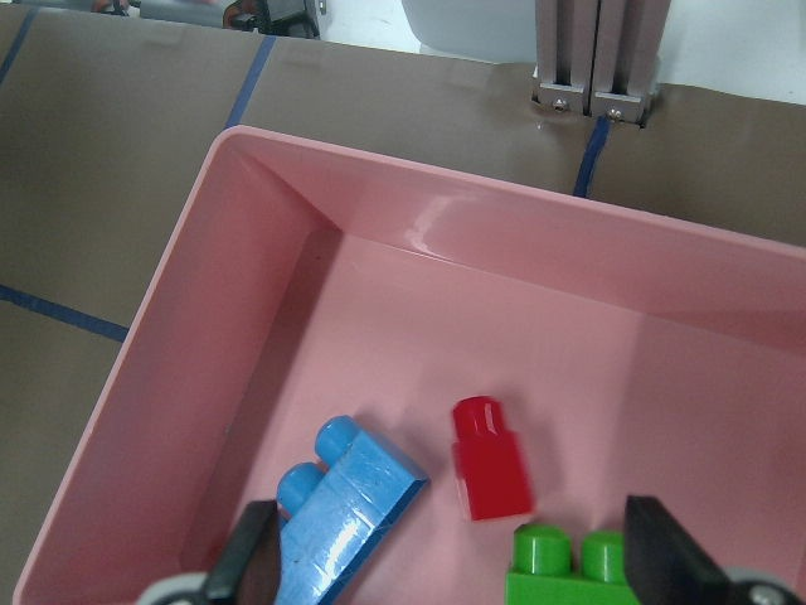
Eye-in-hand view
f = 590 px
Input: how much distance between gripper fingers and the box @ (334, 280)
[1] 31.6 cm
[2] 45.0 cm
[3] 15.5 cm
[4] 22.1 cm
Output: 4
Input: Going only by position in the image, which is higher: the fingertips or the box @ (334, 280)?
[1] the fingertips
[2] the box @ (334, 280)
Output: 2
